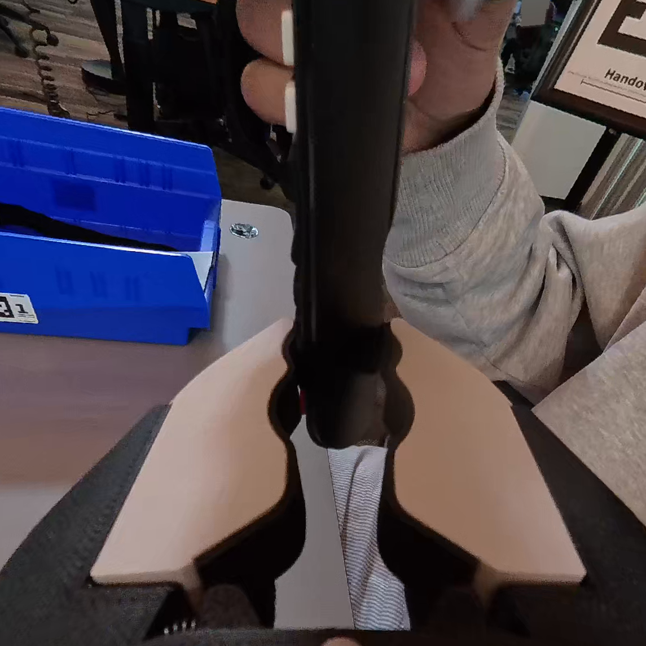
Between the spot at (x=176, y=417) and the spot at (x=469, y=282), the one that comes first in depth is the spot at (x=176, y=417).
The range from the camera to the spot at (x=546, y=117) is 274 centimetres.
Of the spot at (x=367, y=625) and the spot at (x=370, y=466), the one nearer the lens is the spot at (x=367, y=625).
From where the picture was taken, the spot at (x=373, y=611) is about 34 centimetres away.
Along the camera's viewing axis, the spot at (x=184, y=490) is 7 centimetres out.
distance from the spot at (x=373, y=611) to the spot at (x=370, y=466) is roughly 14 centimetres
